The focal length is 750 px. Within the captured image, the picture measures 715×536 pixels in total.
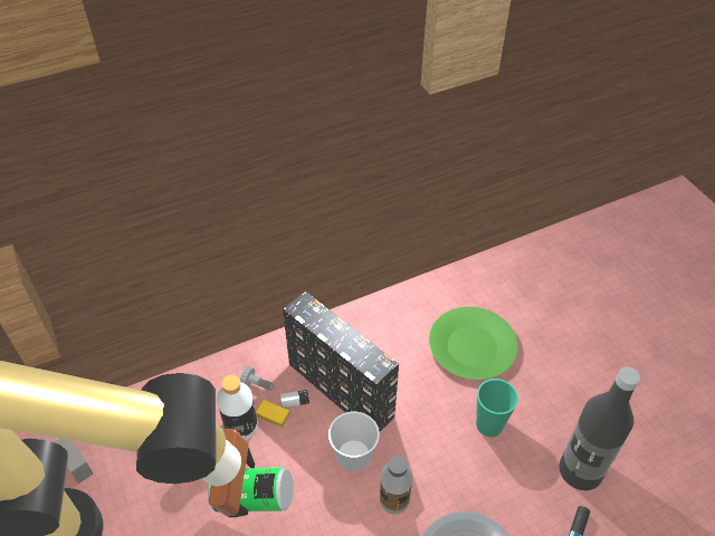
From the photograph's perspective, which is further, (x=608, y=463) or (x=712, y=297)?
(x=712, y=297)

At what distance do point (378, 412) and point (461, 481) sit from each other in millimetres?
186

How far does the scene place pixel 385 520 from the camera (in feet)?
4.081

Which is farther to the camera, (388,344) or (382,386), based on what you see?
(388,344)

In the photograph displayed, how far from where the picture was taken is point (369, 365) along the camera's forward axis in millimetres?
1232

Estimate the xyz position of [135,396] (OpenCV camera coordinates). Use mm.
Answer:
(-280, 163, 948)

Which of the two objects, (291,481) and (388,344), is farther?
(388,344)

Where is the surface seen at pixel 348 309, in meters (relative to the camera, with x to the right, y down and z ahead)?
(-0.019, 0.085, 1.529)

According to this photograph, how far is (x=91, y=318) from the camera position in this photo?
102.22 inches

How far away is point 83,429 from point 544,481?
2.539 ft

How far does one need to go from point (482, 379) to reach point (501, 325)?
0.449 ft

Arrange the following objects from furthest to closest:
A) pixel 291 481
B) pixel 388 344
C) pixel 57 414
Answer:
1. pixel 388 344
2. pixel 291 481
3. pixel 57 414

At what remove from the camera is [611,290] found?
156.4 cm

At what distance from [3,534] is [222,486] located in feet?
1.044

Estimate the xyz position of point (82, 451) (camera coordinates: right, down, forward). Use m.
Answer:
(-0.484, 0.323, 1.323)

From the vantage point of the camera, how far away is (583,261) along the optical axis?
161.6 centimetres

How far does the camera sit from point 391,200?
2.981 meters

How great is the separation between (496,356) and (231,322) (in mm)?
1337

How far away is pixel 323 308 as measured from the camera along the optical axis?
4.291 ft

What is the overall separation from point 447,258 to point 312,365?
58.91 inches

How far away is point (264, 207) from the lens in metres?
2.954

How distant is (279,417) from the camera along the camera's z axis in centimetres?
135.1

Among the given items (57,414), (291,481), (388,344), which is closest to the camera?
(57,414)
